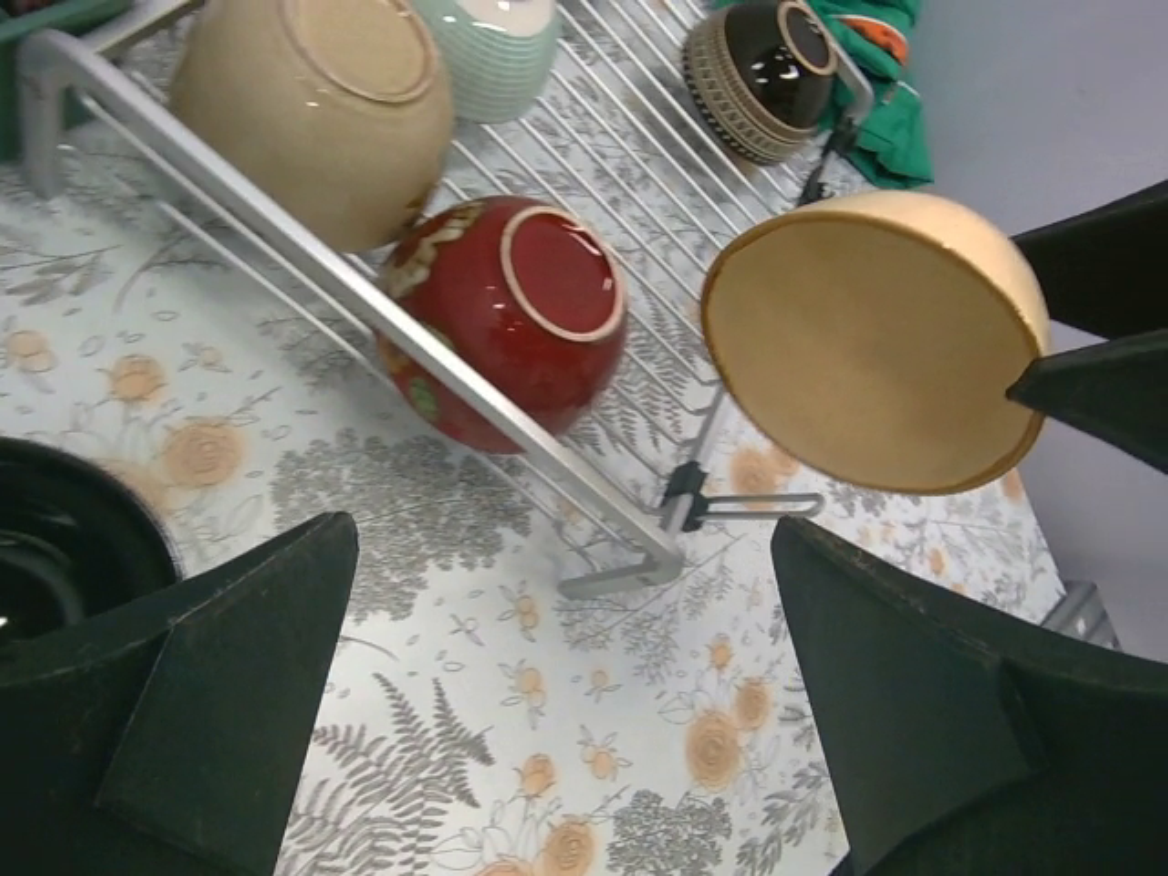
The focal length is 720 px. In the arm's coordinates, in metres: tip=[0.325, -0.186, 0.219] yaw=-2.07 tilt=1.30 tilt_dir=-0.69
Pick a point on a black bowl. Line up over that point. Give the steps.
Black bowl: pixel (83, 546)
Where the gripper would land: (302, 624)
Gap right in the image ≈ -0.084 m
Gap up in the image ≈ 0.016 m
Image right, in the arm's axes = (cos(yaw), sin(yaw)) = (cos(-2.07), sin(-2.07)) = (-0.479, -0.878)
Image up, in the arm's axes = (-sin(yaw), cos(yaw)) = (0.878, -0.479)
Move = gap right × image right + gap up × image up = -0.084 × (-0.479, -0.878) + 0.016 × (0.878, -0.479) = (0.054, 0.066) m
Goal = tip + move = (0.325, -0.186) + (0.054, 0.066) = (0.379, -0.120) m
Distance to move = √(0.054² + 0.066²) = 0.085 m
Lined up before the move (within 0.02 m)? 0.085 ≥ 0.02, so no
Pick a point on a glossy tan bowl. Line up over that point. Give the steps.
Glossy tan bowl: pixel (873, 320)
Where the gripper would land: (302, 624)
Gap right in the image ≈ 0.106 m
Gap up in the image ≈ 0.081 m
Image right, in the arm's axes = (cos(yaw), sin(yaw)) = (cos(-2.07), sin(-2.07)) = (-0.479, -0.878)
Image up, in the arm's axes = (-sin(yaw), cos(yaw)) = (0.878, -0.479)
Move = gap right × image right + gap up × image up = 0.106 × (-0.479, -0.878) + 0.081 × (0.878, -0.479) = (0.020, -0.132) m
Goal = tip + move = (0.325, -0.186) + (0.020, -0.132) = (0.345, -0.318) m
Distance to move = √(0.020² + (-0.132)²) = 0.134 m
Lined up before the move (within 0.02 m)? 0.134 ≥ 0.02, so no
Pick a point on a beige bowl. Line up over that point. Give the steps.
Beige bowl: pixel (322, 95)
Where the gripper would land: (302, 624)
Gap right in the image ≈ -0.047 m (as if seen from straight overhead; perspective puts the point's pixel right of the landing spot)
Gap up in the image ≈ 0.168 m
Image right, in the arm's axes = (cos(yaw), sin(yaw)) = (cos(-2.07), sin(-2.07)) = (-0.479, -0.878)
Image up, in the arm's axes = (-sin(yaw), cos(yaw)) = (0.878, -0.479)
Move = gap right × image right + gap up × image up = -0.047 × (-0.479, -0.878) + 0.168 × (0.878, -0.479) = (0.170, -0.039) m
Goal = tip + move = (0.325, -0.186) + (0.170, -0.039) = (0.495, -0.225) m
Distance to move = √(0.170² + (-0.039)²) = 0.174 m
Lined up before the move (within 0.02 m)? 0.174 ≥ 0.02, so no
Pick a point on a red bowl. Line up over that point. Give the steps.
Red bowl: pixel (504, 274)
Where the gripper would land: (302, 624)
Gap right in the image ≈ 0.026 m
Gap up in the image ≈ 0.119 m
Image right, in the arm's axes = (cos(yaw), sin(yaw)) = (cos(-2.07), sin(-2.07)) = (-0.479, -0.878)
Image up, in the arm's axes = (-sin(yaw), cos(yaw)) = (0.878, -0.479)
Move = gap right × image right + gap up × image up = 0.026 × (-0.479, -0.878) + 0.119 × (0.878, -0.479) = (0.092, -0.080) m
Goal = tip + move = (0.325, -0.186) + (0.092, -0.080) = (0.417, -0.266) m
Distance to move = √(0.092² + (-0.080)²) = 0.122 m
Lined up before the move (within 0.02 m)? 0.122 ≥ 0.02, so no
